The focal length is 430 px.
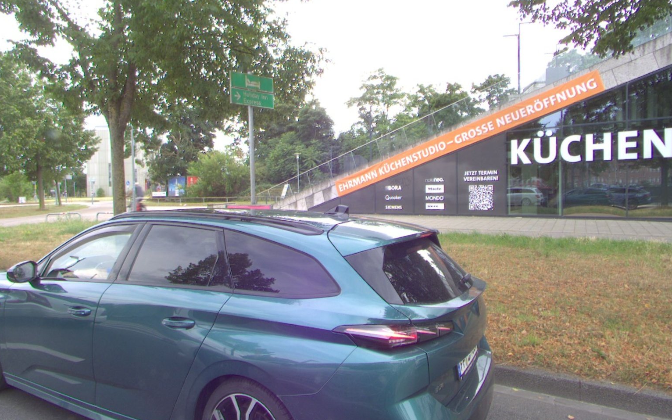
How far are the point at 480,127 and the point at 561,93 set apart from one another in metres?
3.10

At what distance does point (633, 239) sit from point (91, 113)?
45.0 ft

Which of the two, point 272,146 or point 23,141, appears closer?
point 23,141

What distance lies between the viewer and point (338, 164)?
5454 cm

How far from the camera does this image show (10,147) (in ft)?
84.7

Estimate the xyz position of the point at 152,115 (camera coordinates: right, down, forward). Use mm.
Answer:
(-3978, -1967, 9138)

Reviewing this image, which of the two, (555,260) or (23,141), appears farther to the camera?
(23,141)

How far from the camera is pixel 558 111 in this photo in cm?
1645

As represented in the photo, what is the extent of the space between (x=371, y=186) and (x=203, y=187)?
35.6 m

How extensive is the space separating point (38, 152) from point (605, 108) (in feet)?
135

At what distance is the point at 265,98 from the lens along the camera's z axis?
19.8 ft

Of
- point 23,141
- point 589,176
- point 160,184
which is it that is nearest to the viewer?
point 589,176

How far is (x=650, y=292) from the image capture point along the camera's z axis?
592 centimetres

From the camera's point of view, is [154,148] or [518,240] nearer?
[518,240]

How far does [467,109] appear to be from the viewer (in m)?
45.9

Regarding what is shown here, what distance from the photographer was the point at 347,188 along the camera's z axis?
21.8 m

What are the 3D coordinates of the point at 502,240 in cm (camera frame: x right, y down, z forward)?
(404, 70, 1065)

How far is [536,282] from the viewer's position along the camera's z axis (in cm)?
658

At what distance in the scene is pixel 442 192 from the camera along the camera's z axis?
19.1 meters

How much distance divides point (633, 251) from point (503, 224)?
257 inches

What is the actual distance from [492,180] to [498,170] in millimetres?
420

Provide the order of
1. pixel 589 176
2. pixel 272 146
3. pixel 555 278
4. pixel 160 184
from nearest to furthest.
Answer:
pixel 555 278, pixel 589 176, pixel 272 146, pixel 160 184

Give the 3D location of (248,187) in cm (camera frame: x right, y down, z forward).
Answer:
(-1112, -269, 5381)
